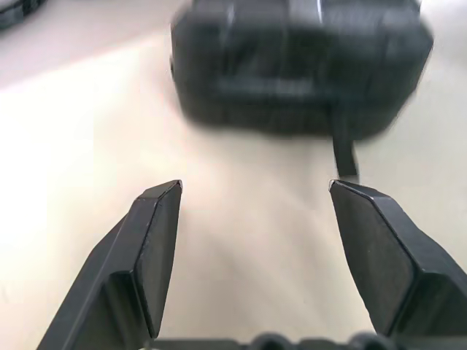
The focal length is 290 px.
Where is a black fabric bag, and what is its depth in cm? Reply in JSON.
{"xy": [333, 67], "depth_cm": 13.8}
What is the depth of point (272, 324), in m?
0.102
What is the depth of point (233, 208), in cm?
13.4
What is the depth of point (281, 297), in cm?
10.8
